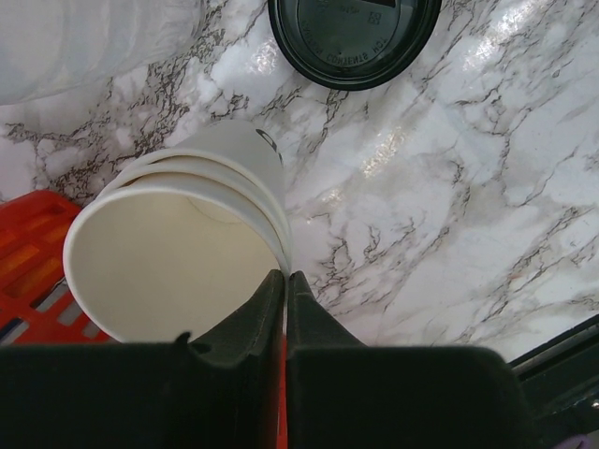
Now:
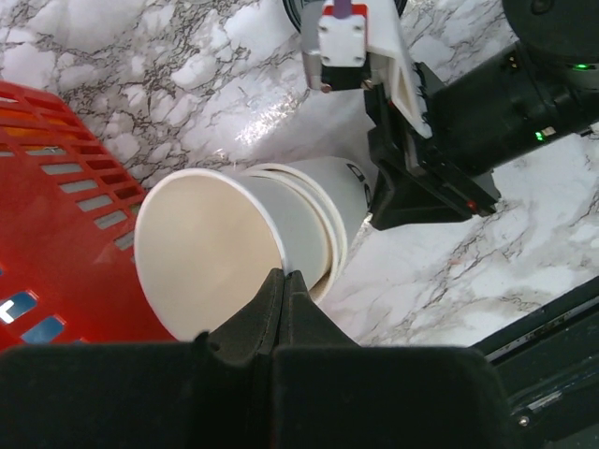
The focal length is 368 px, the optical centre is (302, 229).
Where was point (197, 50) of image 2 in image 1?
[187, 109]
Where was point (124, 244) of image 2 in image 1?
hidden
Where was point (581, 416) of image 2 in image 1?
out of view
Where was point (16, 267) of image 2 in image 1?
out of view
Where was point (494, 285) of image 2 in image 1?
[561, 291]
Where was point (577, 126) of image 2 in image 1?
moved
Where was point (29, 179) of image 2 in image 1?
hidden
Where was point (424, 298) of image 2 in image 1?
[483, 313]
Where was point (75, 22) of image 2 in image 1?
[42, 105]
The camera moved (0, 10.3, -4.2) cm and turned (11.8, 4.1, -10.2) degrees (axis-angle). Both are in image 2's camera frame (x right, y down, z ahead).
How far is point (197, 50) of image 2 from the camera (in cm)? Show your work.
In image 1: (187, 109)
Lens distortion: small
With the camera's turn undone = (187, 109) rotated by (-11.8, -4.1, 10.2) degrees = (180, 167)
Parallax in y = 167 - 50 = 117 px
Pixels from centre = 167 - 229 = -62 px
Depth = (focal length * move down - pixels from centre * move ahead) / parallax = (368 * 10.3 - (-62) * (-4.2)) / 117 = (3790.4 - 260.4) / 117 = 3530 / 117 = 30.2 cm
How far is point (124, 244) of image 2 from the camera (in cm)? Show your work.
In image 1: hidden, so can't triangulate
Depth by eye ≈ 24.4 cm
